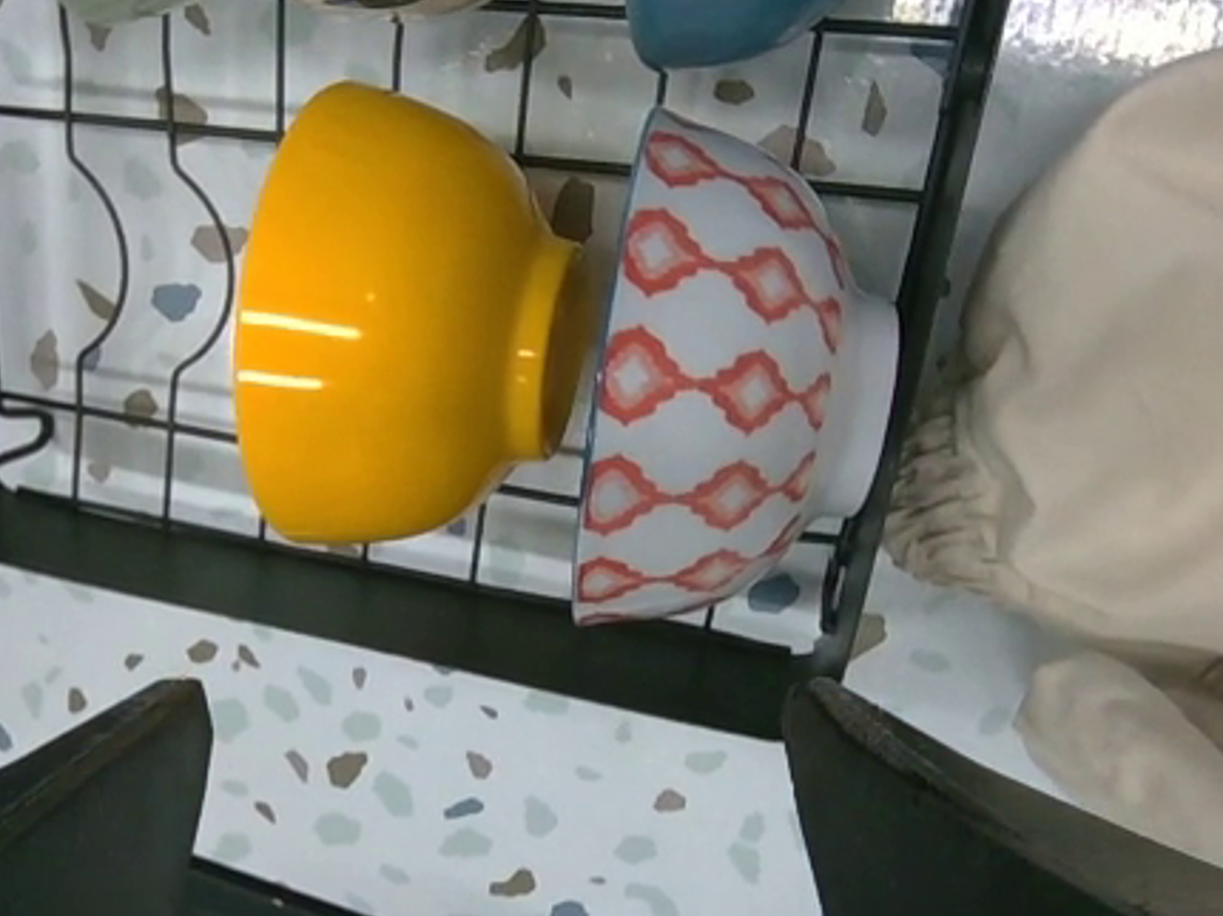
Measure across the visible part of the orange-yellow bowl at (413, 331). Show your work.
Real span ≈ 9.7 cm
Edge pixels: (355, 541), (460, 121)
Span in the image = √((460 - 355)² + (541 - 121)²) = 433 px
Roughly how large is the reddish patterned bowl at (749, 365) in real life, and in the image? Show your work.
Real span ≈ 8.9 cm
Edge pixels: (707, 603), (782, 165)
Span in the image = √((782 - 707)² + (603 - 165)²) = 444 px
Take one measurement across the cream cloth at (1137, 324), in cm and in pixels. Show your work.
Real span ≈ 11.2 cm
Edge pixels: (1137, 89), (1137, 641)
Span in the image = 641 - 89 = 552 px
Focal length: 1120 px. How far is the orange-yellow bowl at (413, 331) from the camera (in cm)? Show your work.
Depth = focal length · real span / span in the image = 1120 · 9.7 / 433 = 25.1 cm
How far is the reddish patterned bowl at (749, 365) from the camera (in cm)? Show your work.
Depth = focal length · real span / span in the image = 1120 · 8.9 / 444 = 22.5 cm
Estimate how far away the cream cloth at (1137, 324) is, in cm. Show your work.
Depth = focal length · real span / span in the image = 1120 · 11.2 / 552 = 22.7 cm
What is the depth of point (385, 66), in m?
0.318
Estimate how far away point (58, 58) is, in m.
0.348
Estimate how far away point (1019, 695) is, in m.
0.322
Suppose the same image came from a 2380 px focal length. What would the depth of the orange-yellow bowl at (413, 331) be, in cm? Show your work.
Depth = focal length · real span / span in the image = 2380 · 9.7 / 433 = 53.3 cm
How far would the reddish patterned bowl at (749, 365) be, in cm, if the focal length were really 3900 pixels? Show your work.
Depth = focal length · real span / span in the image = 3900 · 8.9 / 444 = 78.2 cm
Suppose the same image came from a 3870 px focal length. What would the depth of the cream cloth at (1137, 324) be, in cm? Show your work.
Depth = focal length · real span / span in the image = 3870 · 11.2 / 552 = 78.5 cm
